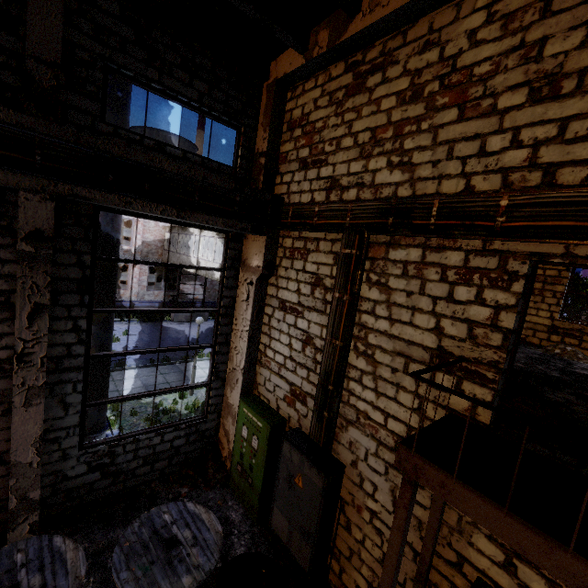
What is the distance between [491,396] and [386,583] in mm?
2514

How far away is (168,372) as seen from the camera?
14.6 meters

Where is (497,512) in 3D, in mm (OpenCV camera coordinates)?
(1741, 1867, 2516)

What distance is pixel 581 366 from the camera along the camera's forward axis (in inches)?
327

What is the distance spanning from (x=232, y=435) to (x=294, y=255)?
5.04m

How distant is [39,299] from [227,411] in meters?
5.14

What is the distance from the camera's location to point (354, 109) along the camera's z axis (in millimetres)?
5637

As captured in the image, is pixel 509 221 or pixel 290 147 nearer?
pixel 509 221

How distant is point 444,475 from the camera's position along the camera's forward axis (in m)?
2.85

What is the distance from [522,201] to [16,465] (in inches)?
336

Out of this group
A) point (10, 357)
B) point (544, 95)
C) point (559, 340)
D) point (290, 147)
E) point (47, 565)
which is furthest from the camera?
point (559, 340)

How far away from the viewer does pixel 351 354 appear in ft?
18.0

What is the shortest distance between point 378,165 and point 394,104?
100 centimetres

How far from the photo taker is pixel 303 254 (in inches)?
259

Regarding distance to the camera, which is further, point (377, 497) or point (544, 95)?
point (377, 497)

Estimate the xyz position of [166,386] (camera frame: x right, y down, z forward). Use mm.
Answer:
(-5701, 4137, 13172)

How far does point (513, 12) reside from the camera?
3.75 m

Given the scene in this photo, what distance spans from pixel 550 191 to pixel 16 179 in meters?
6.93

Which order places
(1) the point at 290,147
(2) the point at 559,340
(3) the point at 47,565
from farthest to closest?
(2) the point at 559,340, (1) the point at 290,147, (3) the point at 47,565

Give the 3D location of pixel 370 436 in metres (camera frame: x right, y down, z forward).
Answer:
(1.34, 2.49, 5.12)

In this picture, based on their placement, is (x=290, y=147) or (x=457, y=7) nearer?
(x=457, y=7)

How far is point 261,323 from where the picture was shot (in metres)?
7.66

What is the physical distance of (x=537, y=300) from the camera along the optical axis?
10.7m
